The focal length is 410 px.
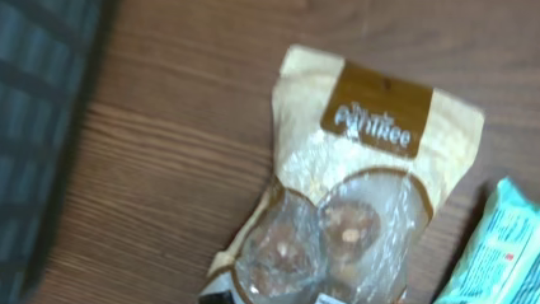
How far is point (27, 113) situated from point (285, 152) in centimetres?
15.2

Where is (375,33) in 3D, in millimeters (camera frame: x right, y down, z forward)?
(81, -91, 316)

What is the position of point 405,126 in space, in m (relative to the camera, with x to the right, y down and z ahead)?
(0.093, -0.017, 0.277)

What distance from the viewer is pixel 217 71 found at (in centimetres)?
32.6

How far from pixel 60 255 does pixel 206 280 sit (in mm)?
121

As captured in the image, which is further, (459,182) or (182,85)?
(182,85)

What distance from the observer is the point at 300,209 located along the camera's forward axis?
0.276 m

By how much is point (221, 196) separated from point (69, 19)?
149 millimetres

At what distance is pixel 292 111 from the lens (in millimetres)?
293

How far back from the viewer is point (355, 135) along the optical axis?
278 mm

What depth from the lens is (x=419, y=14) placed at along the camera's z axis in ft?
1.032

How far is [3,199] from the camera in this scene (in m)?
0.239

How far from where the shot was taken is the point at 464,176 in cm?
29.6

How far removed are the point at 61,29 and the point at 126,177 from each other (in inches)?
4.45

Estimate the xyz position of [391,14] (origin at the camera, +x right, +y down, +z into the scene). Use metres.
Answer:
(0.094, -0.106, 0.317)

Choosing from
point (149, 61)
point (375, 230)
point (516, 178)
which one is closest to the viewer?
point (375, 230)

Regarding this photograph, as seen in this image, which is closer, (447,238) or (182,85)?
(447,238)

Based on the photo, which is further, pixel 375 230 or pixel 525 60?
pixel 525 60

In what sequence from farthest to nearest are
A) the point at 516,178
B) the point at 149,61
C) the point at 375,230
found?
1. the point at 149,61
2. the point at 516,178
3. the point at 375,230

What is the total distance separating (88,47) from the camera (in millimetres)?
293

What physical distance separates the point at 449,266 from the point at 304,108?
15.7 cm

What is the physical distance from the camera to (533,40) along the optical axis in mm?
302

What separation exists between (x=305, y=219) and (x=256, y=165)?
0.203 ft
